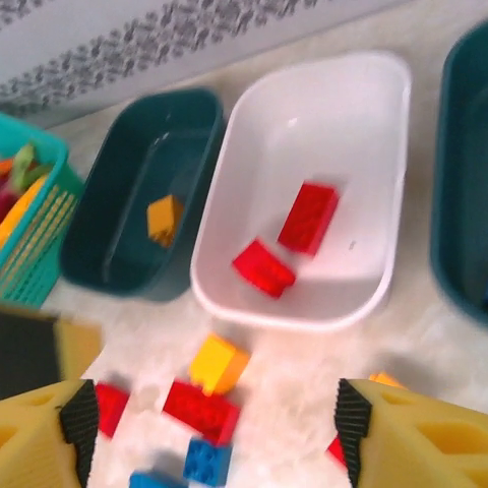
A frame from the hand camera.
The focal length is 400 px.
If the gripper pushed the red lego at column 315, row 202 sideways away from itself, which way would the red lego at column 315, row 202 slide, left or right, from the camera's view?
Right.
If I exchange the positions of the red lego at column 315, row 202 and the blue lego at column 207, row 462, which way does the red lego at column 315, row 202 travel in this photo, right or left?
Left.
